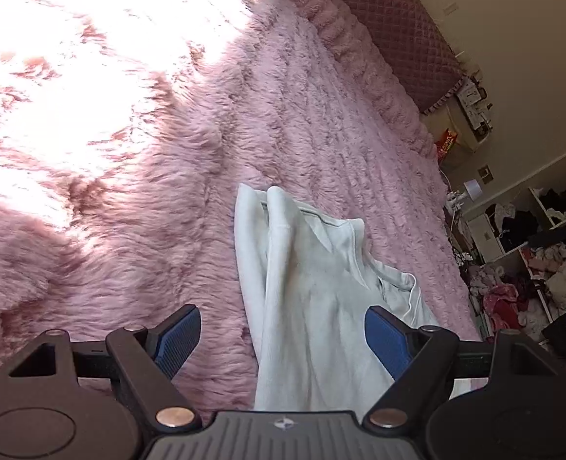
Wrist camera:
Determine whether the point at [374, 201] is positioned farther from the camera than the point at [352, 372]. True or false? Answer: True.
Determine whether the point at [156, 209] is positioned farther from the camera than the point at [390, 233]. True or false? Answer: False.
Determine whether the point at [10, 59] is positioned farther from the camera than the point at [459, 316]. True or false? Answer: False.
